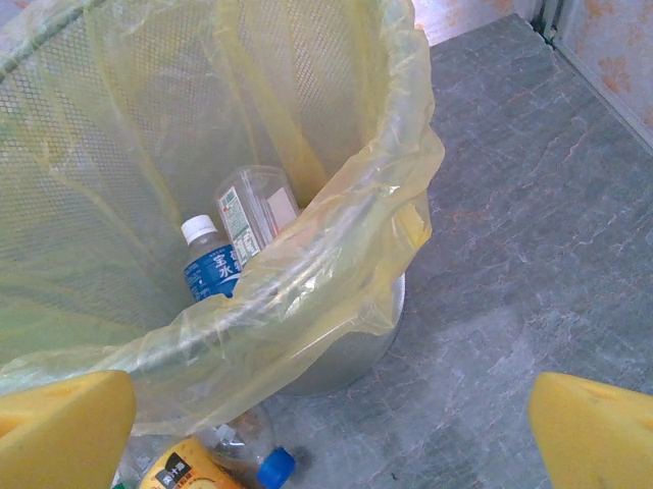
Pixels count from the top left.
teleop check: sideways distance from claw to the blue-labelled bottle at x=211, y=272? Measure in inches. Round it. Answer in JSON. Count right as positive.
=> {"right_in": -4}
Tell me whether the jaws would still fall short of the bin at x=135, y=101 once pushed 4.4 inches along their axis. Answer in JSON.
=> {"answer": true}
Is the gripper more to the left than the bin is? Answer in JSON.
=> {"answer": false}
Give the along-axis distance from the fingertip plane to the blue-labelled bottle at x=211, y=272. Measure in inches. Round it. Answer in JSON.
=> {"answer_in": 9}
